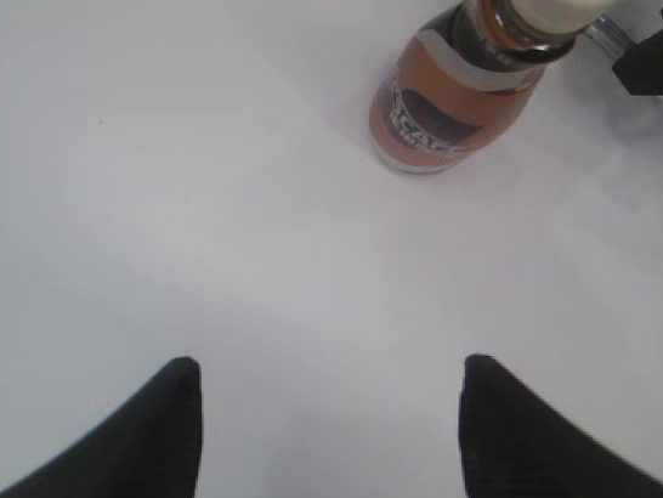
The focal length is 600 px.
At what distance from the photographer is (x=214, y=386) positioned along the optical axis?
293 mm

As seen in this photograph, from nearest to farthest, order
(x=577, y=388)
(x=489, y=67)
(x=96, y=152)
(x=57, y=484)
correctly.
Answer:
(x=57, y=484) < (x=489, y=67) < (x=96, y=152) < (x=577, y=388)

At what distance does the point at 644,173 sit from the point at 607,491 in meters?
0.313

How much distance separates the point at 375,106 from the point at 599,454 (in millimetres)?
236

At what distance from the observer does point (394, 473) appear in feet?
0.997

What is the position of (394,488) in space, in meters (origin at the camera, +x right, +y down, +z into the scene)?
(0.031, 0.120, 0.303)

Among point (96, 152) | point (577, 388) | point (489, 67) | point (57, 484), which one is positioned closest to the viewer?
point (57, 484)

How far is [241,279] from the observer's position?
300mm

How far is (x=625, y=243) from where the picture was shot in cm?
33.7

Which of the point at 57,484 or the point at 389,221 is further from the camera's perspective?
the point at 389,221

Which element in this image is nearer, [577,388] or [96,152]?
[96,152]

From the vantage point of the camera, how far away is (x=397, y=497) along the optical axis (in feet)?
0.994

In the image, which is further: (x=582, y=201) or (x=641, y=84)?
(x=582, y=201)

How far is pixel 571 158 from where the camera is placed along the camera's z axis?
1.106 feet

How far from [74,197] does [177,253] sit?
0.057m

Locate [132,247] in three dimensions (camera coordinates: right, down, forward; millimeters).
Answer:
(-98, -1, 294)

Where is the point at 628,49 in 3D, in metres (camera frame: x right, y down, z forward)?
(0.169, -0.114, 0.346)

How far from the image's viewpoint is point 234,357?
296 mm

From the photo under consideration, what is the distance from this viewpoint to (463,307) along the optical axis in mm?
318

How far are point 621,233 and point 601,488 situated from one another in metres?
0.294

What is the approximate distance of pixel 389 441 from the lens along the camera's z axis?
0.305 m

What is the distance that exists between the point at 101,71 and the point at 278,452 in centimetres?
21.0

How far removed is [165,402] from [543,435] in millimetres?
58
